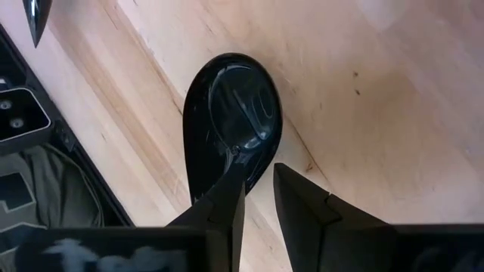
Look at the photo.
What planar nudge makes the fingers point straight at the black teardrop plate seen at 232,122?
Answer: Left: 1.4 cm, up: 2.1 cm.
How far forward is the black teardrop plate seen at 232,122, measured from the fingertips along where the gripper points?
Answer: 1.3 cm.
